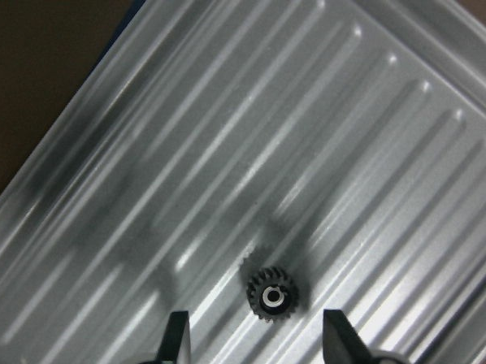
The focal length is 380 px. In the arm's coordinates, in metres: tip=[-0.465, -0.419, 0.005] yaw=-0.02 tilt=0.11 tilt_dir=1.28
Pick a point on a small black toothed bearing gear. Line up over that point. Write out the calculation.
Small black toothed bearing gear: at (271, 292)
Spot straight below the gripper: (253, 324)
Error right in the image ≈ 0.007 m
Error up in the image ≈ 0.016 m
Image right, in the arm's axes = (cos(yaw), sin(yaw)) = (cos(-0.02), sin(-0.02)) = (1.000, -0.020)
Image up, in the arm's axes = (-sin(yaw), cos(yaw)) = (0.020, 1.000)
Move = error right * image right + error up * image up = 0.007 * (1.000, -0.020) + 0.016 * (0.020, 1.000) = (0.007, 0.016) m
New position = tip + move = (-0.465, -0.419) + (0.007, 0.016) = (-0.458, -0.403) m
Distance to move = sqrt(0.007^2 + 0.016^2) = 0.017 m
Lined up to begin with (within 0.02 m)? 0.017 < 0.02, so yes
